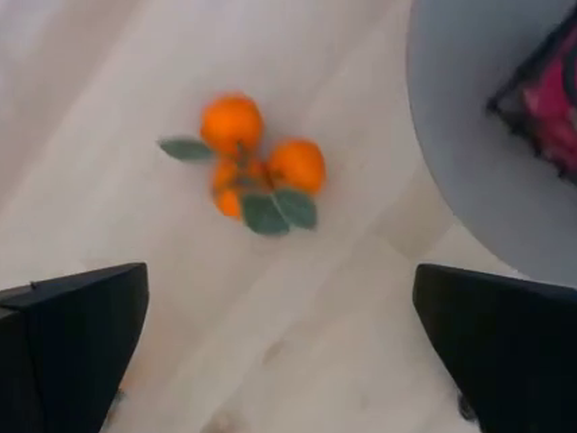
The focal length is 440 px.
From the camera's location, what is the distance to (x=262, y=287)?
33.8cm

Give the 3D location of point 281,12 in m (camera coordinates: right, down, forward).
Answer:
(-0.006, -0.147, 0.314)

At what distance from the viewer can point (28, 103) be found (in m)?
0.30

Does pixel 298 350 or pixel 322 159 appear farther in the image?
pixel 298 350

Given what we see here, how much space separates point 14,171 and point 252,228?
182 mm

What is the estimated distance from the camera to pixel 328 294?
34.6 centimetres

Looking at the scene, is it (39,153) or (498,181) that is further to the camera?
(498,181)

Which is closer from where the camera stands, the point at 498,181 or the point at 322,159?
the point at 322,159

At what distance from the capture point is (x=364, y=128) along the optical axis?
33.3 cm

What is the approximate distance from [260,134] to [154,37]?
0.10m

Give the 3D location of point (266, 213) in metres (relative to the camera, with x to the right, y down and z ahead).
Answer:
(-0.015, -0.002, 0.292)

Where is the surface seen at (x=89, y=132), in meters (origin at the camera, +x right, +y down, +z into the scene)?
(-0.146, -0.061, 0.305)

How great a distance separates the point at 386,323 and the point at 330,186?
0.12m

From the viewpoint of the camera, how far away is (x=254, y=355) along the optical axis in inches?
13.54

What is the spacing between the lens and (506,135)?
13.71 inches

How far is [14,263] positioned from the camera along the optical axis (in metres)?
0.31

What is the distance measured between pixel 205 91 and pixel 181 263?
5.11 inches

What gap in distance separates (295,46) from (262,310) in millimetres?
200

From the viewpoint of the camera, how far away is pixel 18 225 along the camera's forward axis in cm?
30.6

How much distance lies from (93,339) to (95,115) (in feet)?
0.88

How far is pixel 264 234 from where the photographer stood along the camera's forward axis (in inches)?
12.05
